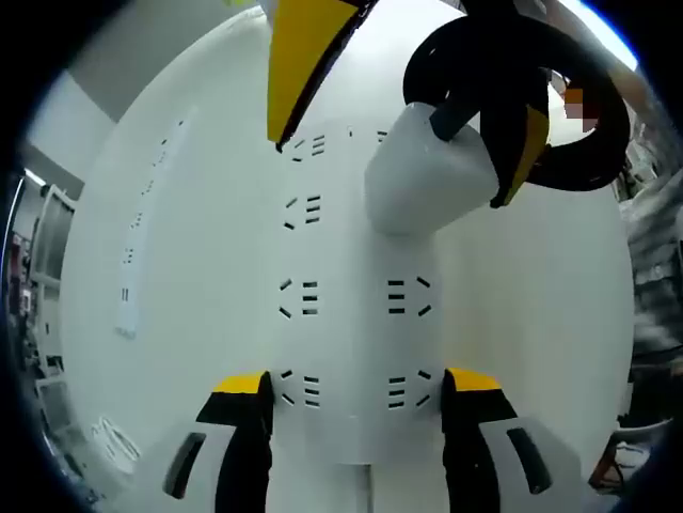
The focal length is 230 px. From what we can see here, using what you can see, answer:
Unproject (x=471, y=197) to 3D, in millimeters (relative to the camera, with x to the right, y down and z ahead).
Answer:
(38, -22, 61)

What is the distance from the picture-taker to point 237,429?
0.059m

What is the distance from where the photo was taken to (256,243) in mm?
129

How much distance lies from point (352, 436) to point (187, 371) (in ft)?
0.382

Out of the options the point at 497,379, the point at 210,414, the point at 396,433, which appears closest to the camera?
the point at 210,414

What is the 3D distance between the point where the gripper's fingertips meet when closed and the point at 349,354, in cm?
3.7

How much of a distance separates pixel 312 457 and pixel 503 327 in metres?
0.139

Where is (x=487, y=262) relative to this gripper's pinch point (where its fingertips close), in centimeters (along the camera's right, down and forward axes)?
(9.2, -5.4, 0.6)

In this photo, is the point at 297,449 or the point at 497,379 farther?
the point at 497,379

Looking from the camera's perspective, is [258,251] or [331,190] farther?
[258,251]

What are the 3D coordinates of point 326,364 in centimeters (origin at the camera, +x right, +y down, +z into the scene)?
(-1.1, 4.1, 9.0)

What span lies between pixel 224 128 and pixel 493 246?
9.39 inches

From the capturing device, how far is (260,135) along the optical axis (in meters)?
0.146

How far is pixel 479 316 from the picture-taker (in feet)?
0.407

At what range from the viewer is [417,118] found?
53 millimetres

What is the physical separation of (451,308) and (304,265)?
0.294 feet

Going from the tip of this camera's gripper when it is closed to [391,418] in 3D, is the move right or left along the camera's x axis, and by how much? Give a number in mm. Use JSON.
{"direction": "right", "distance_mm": 21}

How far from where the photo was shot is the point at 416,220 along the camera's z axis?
83 mm

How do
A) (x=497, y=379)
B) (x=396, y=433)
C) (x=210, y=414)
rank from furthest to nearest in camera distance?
1. (x=497, y=379)
2. (x=396, y=433)
3. (x=210, y=414)

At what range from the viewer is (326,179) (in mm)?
106

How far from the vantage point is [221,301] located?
4.79 inches

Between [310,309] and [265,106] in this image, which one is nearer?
[310,309]

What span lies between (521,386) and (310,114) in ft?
0.860

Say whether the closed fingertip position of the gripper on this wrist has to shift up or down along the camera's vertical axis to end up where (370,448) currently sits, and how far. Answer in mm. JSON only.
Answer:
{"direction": "down", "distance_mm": 36}

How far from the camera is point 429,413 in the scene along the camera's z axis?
8.4cm

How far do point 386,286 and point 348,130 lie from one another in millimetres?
88

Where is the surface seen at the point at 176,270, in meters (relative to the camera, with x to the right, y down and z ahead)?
(-0.125, 0.002, 0.126)
